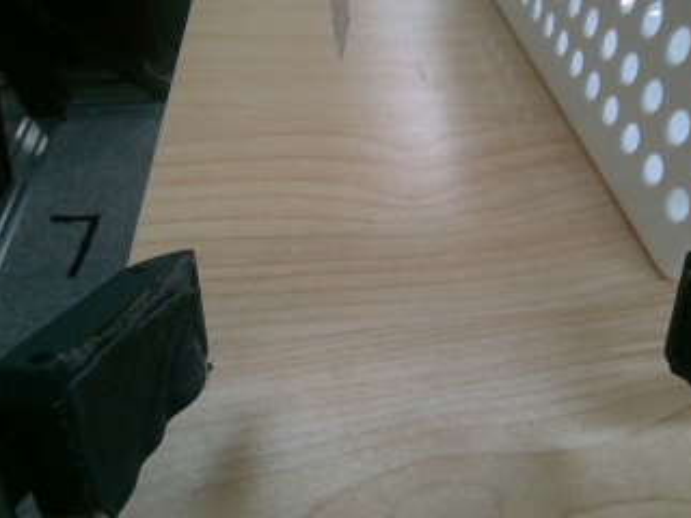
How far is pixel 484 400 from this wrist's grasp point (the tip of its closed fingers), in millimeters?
37

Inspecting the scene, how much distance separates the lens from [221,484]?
0.340 ft

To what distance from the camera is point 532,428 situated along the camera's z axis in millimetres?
109

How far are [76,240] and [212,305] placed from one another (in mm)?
991

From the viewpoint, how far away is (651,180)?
13.4 centimetres

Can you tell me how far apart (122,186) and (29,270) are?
0.253m

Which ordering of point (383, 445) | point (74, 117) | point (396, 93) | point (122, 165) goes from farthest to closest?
1. point (74, 117)
2. point (122, 165)
3. point (396, 93)
4. point (383, 445)

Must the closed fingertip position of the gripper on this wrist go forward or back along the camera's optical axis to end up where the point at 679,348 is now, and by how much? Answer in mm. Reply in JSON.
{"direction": "back", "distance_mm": 31}

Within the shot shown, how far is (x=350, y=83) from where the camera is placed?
199mm

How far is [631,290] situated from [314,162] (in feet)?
0.365

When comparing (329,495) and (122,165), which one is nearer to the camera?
(329,495)

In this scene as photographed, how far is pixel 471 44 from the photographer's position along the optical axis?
0.221m

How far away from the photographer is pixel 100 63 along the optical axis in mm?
1170

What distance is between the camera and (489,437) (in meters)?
0.108

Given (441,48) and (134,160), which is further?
(134,160)

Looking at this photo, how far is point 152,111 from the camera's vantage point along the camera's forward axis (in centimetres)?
123.9

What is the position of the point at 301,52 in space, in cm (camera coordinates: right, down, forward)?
(-2.0, -9.3, 21.4)

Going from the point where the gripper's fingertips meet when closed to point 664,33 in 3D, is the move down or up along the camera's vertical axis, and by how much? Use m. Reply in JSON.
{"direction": "up", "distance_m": 0.064}

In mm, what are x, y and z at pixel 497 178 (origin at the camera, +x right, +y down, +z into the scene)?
(54, -29, 163)

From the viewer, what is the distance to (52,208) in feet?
3.414

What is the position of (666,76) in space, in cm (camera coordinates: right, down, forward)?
(8.9, -5.1, 12.2)

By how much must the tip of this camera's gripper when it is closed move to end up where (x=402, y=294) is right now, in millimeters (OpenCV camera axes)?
(-3, 8, 23)

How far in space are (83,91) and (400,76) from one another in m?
1.295

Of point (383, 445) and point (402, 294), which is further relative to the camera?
point (402, 294)

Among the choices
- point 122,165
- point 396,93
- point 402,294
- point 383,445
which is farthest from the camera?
point 122,165

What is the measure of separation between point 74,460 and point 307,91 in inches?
6.52

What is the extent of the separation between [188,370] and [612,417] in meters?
0.099
